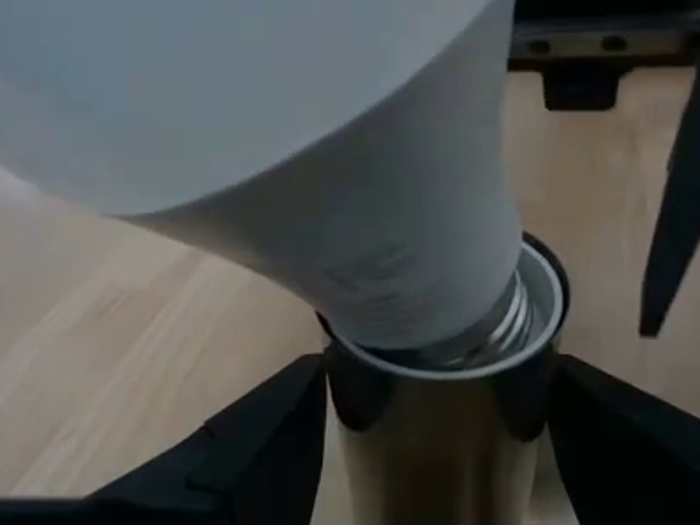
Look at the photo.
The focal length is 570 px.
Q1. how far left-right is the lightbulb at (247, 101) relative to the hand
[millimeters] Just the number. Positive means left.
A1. 20

